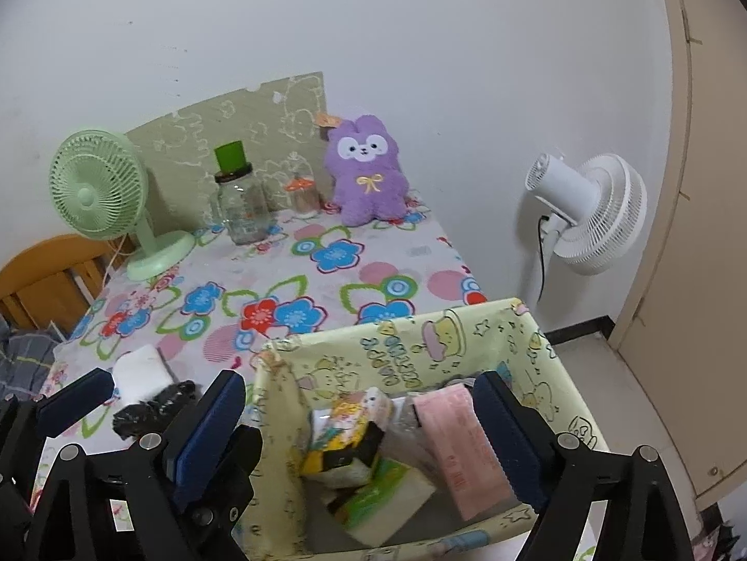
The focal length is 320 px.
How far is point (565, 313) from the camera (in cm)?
101.7
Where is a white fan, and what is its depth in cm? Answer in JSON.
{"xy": [594, 213], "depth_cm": 51.6}
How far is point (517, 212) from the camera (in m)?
0.748
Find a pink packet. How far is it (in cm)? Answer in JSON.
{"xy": [465, 457], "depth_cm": 17.8}
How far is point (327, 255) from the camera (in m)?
0.500
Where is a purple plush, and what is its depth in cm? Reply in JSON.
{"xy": [369, 167], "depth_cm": 53.5}
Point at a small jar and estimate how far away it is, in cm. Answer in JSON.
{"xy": [302, 193], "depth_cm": 58.5}
